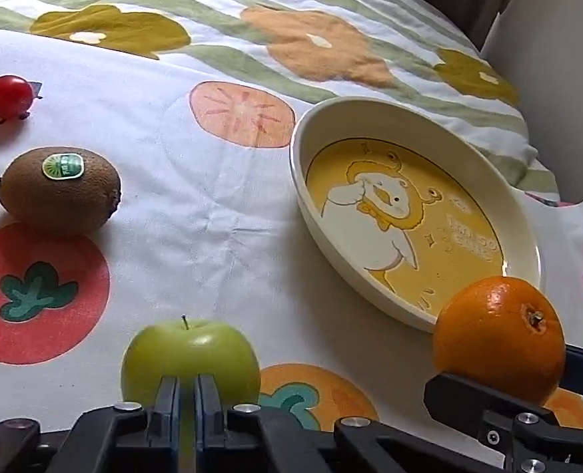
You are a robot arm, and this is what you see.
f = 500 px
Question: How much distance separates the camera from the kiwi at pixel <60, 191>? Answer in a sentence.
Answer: The kiwi at pixel <60, 191> lies at roughly 8.6 in from the camera.

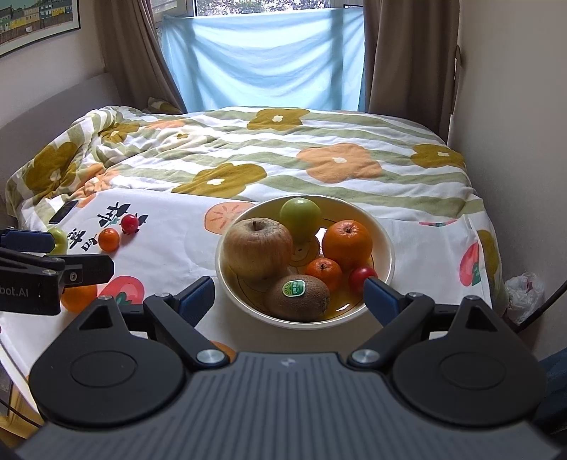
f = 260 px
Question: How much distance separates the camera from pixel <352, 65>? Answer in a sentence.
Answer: Pixel <352, 65> lies at roughly 51.4 in from the camera.

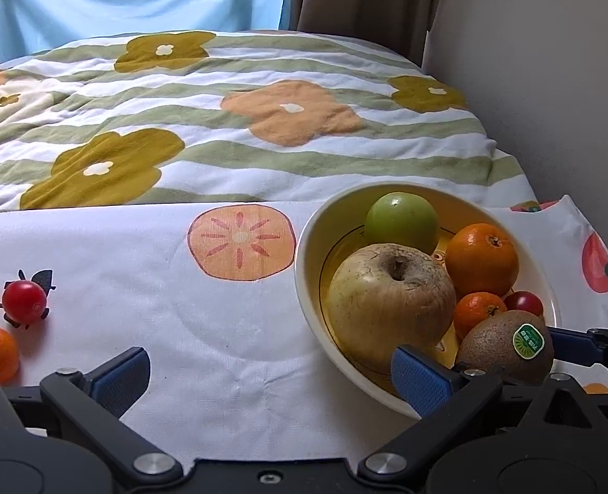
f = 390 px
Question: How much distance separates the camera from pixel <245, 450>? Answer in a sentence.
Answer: Pixel <245, 450> lies at roughly 7.5 in from the camera.

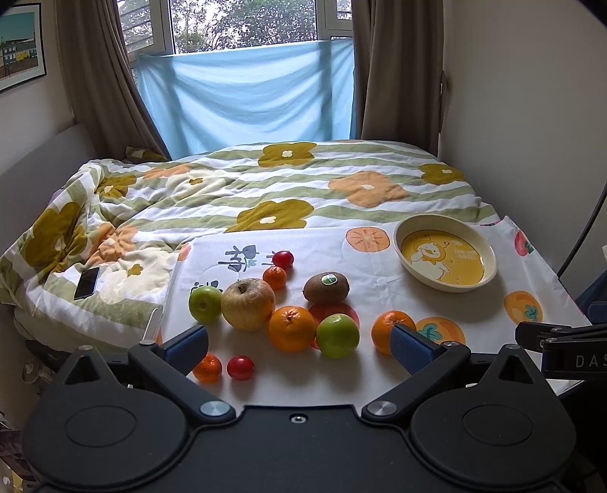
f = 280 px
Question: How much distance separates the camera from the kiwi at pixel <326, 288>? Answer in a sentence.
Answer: The kiwi at pixel <326, 288> lies at roughly 15.1 in from the camera.

